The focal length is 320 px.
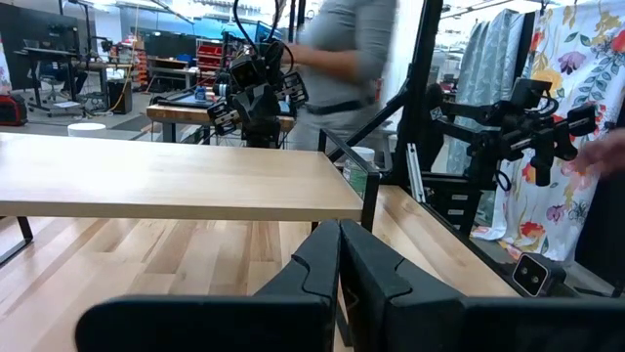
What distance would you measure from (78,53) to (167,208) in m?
5.704

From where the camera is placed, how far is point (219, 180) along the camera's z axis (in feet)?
0.976

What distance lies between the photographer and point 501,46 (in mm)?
2648

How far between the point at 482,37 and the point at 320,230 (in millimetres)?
3530

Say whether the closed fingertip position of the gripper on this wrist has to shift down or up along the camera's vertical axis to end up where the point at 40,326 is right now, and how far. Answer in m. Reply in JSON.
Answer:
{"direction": "down", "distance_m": 0.119}

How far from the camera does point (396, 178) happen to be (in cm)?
81.9

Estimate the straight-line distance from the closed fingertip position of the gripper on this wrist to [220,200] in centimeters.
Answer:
16.7

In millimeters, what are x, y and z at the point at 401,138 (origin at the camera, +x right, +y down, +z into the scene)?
(218, -100, 788)

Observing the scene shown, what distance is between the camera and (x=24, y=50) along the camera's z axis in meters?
4.428

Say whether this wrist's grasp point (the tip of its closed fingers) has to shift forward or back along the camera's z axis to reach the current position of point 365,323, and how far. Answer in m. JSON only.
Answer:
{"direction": "back", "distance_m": 0.038}

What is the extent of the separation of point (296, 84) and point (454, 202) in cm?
54.6

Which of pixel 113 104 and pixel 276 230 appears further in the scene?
pixel 113 104

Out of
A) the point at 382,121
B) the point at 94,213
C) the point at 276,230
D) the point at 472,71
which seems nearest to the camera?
the point at 94,213

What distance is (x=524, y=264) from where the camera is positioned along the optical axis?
42.8 cm

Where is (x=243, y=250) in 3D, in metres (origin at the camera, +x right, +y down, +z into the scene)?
(-0.101, 0.103, 0.453)

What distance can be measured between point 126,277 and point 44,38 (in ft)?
19.010

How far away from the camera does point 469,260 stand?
50.8 centimetres

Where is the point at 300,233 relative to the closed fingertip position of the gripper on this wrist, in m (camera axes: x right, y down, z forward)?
(-0.033, 0.071, 0.410)

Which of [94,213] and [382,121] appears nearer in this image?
[94,213]

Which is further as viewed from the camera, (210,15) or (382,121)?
(210,15)

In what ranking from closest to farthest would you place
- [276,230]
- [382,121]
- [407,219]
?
[276,230], [407,219], [382,121]

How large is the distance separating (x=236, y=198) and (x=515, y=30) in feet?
9.958

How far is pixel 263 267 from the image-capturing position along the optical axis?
419mm

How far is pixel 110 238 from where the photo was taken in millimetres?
446

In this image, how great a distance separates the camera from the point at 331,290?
0.199 feet

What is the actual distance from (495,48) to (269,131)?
2844mm

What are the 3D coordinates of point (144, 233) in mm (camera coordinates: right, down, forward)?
(-254, 81, 467)
